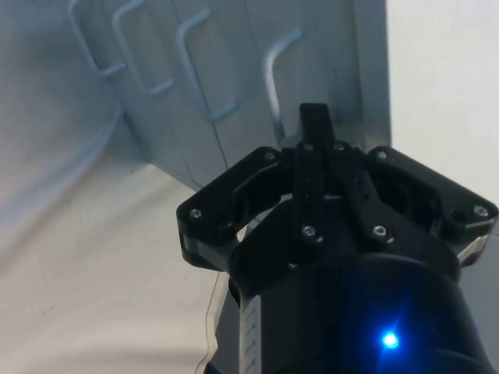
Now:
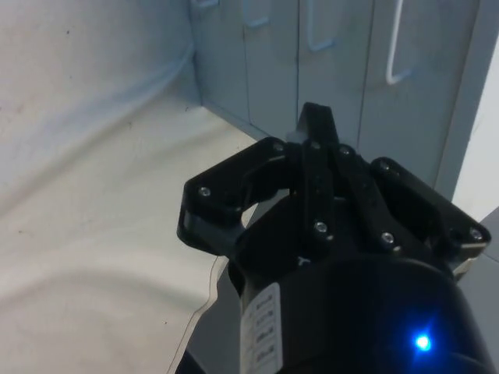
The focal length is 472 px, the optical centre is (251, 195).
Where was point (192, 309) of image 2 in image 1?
[194, 363]
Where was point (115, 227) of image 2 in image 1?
[83, 306]
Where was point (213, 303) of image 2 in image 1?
[214, 353]
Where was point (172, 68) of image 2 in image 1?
[103, 135]
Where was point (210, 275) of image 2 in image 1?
[205, 326]
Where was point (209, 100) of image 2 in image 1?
[153, 157]
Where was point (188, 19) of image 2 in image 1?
[107, 81]
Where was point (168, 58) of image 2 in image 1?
[95, 125]
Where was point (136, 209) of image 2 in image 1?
[102, 283]
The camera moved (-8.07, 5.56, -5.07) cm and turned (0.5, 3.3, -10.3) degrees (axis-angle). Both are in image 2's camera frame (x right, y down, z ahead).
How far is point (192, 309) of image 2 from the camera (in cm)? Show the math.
Same point in image 1: (194, 363)
Lens distortion: small
With the camera's turn undone = (194, 363) rotated by (-0.5, -3.3, 10.3) degrees = (136, 354)
Parallax in x = 136 − 192 = -56 px
Pixels from centre = 136 − 251 = -115 px
Depth = (focal length × move right − pixels from centre × move ahead) / parallax = (472 × (-8.07) − (-115) × (-5.07)) / (-56) = (-3809.04 − 583.05) / (-56) = -4392.09 / (-56) = 78.4 cm
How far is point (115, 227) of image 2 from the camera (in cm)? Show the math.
Same point in image 1: (83, 306)
Lens distortion: small
With the camera's turn undone = (83, 306) rotated by (-0.5, -3.3, 10.3) degrees = (33, 278)
Parallax in x = 33 − 115 = -82 px
Pixels from centre = 33 − 251 = -218 px
Depth = (focal length × move right − pixels from centre × move ahead) / parallax = (472 × (-8.07) − (-218) × (-5.07)) / (-82) = (-3809.04 − 1105.26) / (-82) = -4914.3 / (-82) = 59.9 cm
